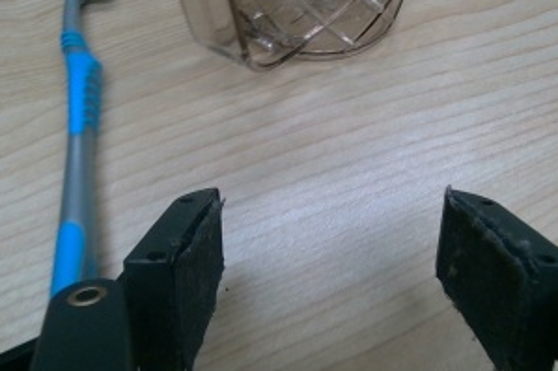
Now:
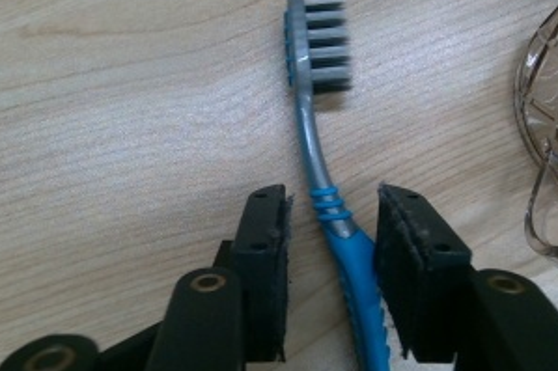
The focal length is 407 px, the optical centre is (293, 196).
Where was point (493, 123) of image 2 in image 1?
[216, 14]
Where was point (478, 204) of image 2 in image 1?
[197, 55]
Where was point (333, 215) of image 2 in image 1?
[71, 43]
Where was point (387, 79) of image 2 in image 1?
out of view
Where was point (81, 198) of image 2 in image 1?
out of view
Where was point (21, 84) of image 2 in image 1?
out of view
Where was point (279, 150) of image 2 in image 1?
[53, 31]
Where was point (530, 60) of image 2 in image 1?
out of view
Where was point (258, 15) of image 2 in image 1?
out of view
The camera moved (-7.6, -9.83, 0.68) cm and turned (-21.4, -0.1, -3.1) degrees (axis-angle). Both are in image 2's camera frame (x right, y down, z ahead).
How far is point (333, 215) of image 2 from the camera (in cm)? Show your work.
Match in image 1: (71, 43)
Lens distortion: small
Corrected for the turn = (71, 43) rotated by (21.4, 0.1, 3.1) degrees = (28, -187)
Parallax in y = -187 - 215 = -402 px
Pixels from centre = -187 - 196 = -383 px
Depth = (focal length * move down - pixels from centre * move ahead) / parallax = (407 * (-9.83) - (-383) * 0.68) / (-402) = (-4000.81 - (-260.44)) / (-402) = -3740.37 / (-402) = 9.3 cm
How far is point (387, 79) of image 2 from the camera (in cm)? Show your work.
Match in image 1: out of view, so can't triangulate
Depth: about 12.1 cm
